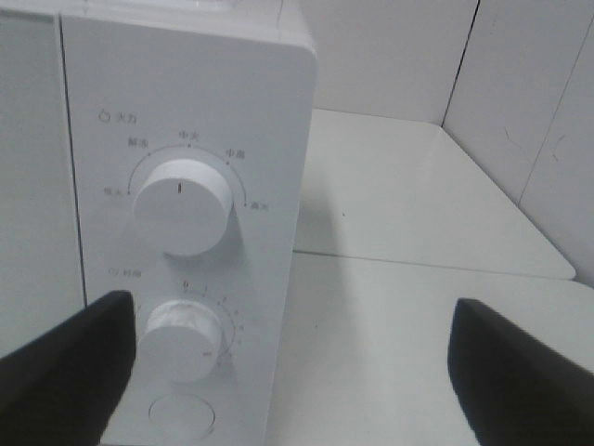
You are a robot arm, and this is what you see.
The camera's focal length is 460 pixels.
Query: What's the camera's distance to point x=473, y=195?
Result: 71.6cm
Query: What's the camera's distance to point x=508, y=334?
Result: 10.3cm
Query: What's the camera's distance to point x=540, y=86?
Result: 66.8cm
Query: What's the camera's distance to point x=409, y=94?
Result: 99.6cm
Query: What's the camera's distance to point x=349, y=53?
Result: 94.9cm
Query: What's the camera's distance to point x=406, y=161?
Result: 81.9cm
